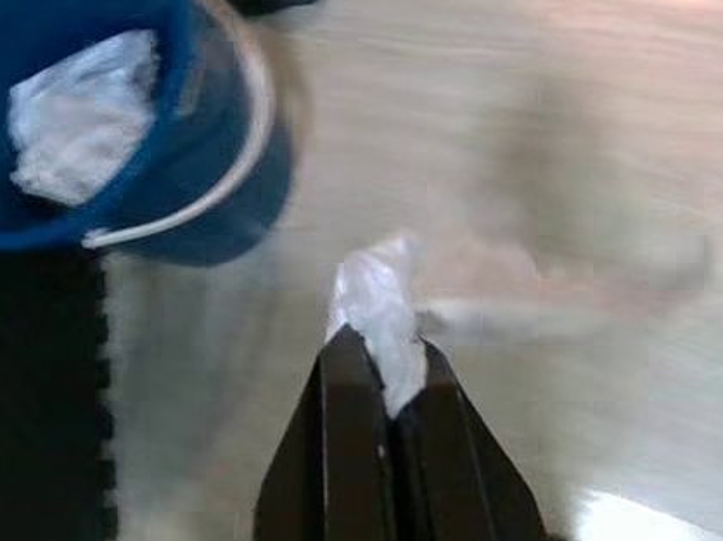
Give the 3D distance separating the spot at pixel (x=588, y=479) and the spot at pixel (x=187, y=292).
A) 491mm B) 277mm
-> A) 491mm
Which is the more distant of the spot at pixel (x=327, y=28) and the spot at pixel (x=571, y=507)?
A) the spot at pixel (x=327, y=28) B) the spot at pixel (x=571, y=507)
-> A) the spot at pixel (x=327, y=28)
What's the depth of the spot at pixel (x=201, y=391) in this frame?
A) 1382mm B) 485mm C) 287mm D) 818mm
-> D) 818mm
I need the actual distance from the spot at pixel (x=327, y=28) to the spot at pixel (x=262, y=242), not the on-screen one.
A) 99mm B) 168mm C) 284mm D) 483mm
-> C) 284mm
